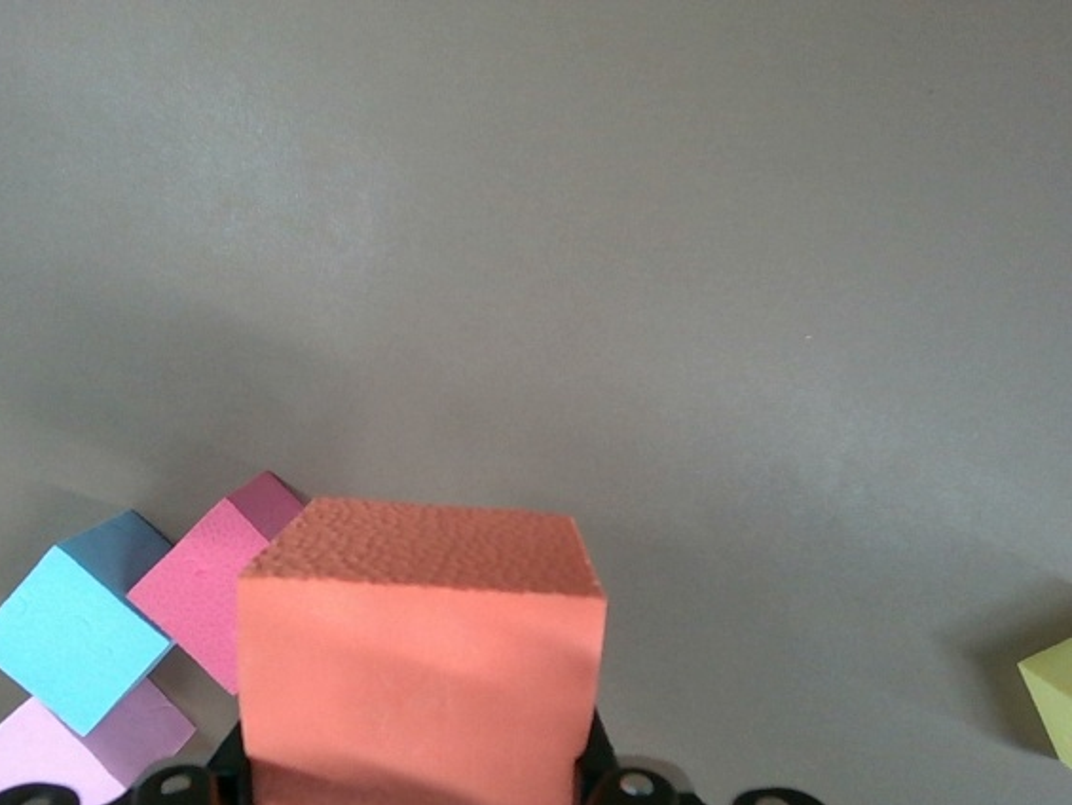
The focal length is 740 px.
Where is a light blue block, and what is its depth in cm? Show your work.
Position in the image: (71, 636)
Endpoints: (37, 564), (155, 666)
Apparent size = sqrt((155 - 37)^2 + (666 - 564)^2) = 156 px
Real size: about 6.1 cm
Distance = focal length * real size / apparent size = 740 * 6.1 / 156 = 28.9 cm
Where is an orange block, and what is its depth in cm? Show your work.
Position in the image: (420, 640)
Endpoints: (241, 705), (592, 705)
Apparent size = 592 - 241 = 351 px
Real size: about 5.7 cm
Distance = focal length * real size / apparent size = 740 * 5.7 / 351 = 12.0 cm
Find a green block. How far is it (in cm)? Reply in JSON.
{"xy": [1044, 678], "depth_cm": 34.0}
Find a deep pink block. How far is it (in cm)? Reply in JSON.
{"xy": [188, 593], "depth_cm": 29.0}
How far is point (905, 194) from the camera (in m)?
0.313
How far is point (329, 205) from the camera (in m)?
0.318
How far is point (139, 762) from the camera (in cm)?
32.3
